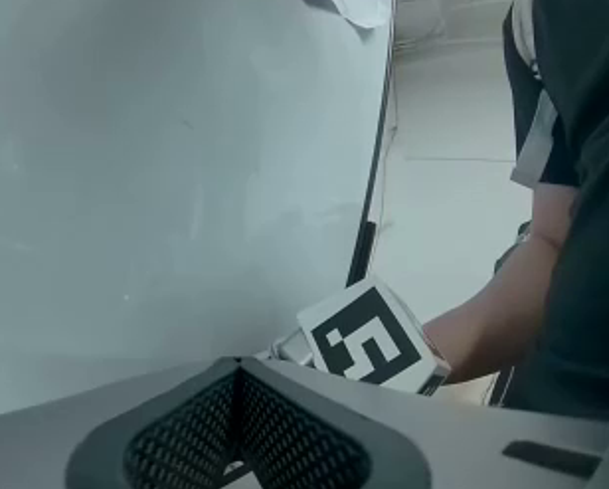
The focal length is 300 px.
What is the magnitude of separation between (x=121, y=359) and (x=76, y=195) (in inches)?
4.27

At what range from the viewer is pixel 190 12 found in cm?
16.9

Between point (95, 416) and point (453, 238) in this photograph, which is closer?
point (95, 416)

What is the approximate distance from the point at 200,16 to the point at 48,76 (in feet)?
0.426

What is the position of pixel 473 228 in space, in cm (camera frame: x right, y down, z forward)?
(110.6, -8.3, 190.8)

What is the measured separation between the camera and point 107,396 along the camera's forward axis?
68mm

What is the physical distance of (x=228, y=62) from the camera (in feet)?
0.692

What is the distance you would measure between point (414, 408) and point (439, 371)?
9.8cm

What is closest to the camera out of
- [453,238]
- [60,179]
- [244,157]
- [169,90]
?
[60,179]

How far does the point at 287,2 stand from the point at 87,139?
271 millimetres

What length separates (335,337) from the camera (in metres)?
0.184

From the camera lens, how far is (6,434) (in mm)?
41

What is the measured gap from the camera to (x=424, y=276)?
6.337 ft

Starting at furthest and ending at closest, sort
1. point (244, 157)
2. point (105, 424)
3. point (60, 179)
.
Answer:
point (244, 157)
point (60, 179)
point (105, 424)

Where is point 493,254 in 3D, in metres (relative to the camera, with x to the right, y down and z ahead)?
(1.194, 0.082, 1.825)

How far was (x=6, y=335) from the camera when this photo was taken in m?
0.101

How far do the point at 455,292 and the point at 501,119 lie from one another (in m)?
1.294

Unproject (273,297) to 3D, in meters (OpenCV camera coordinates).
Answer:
(-0.030, 0.055, 0.305)

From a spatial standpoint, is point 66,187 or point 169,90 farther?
point 169,90

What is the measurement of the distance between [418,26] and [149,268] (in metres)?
2.791

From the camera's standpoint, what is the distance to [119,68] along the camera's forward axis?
0.134 meters

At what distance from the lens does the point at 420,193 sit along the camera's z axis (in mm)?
2096

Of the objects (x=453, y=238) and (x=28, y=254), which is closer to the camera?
(x=28, y=254)
